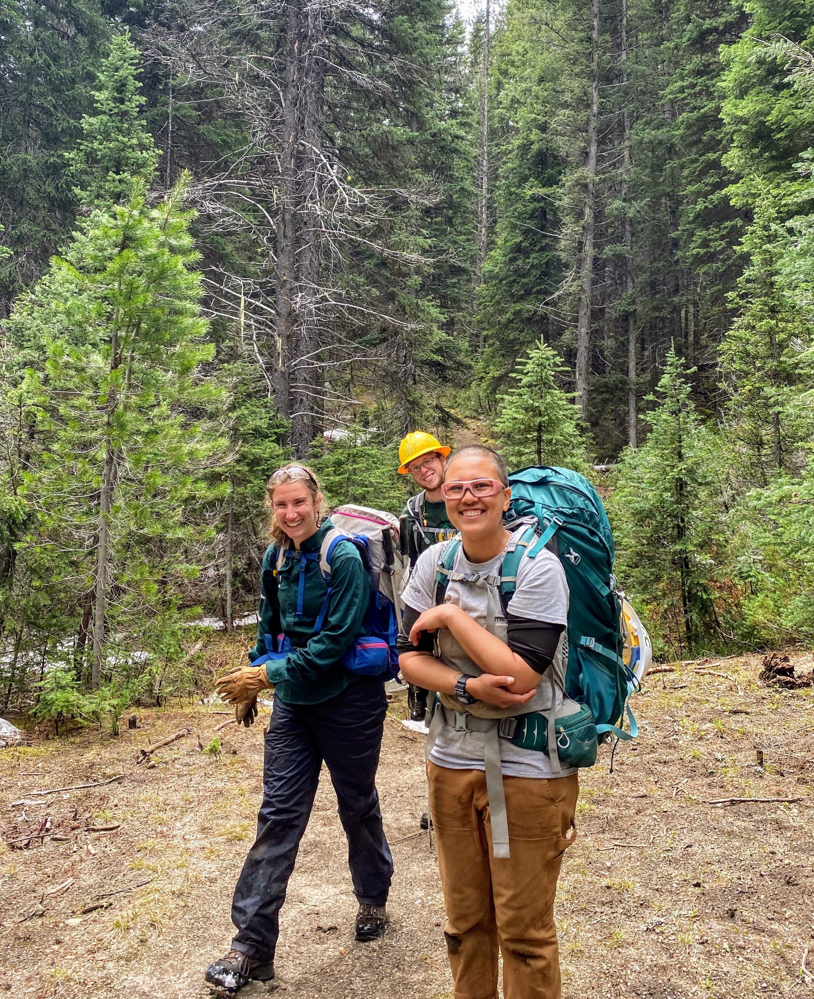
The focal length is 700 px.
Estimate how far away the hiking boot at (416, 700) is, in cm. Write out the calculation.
Opposite edges: (418, 686), (416, 721)
Actual size ≈ 13.7 cm
Apparent size = √((418 − 416)² + (721 − 686)²) = 35 px
Distance from the camera = focal length × actual size ÷ apparent size = 700 × 13.7 ÷ 35 = 274.0 cm
